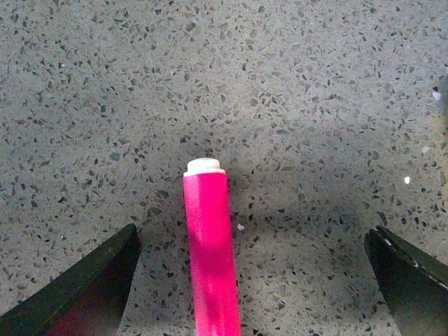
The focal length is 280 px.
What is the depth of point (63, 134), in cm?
10.6
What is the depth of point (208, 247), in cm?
9.2
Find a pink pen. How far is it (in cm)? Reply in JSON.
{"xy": [206, 192], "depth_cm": 9.3}
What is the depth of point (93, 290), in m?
0.072
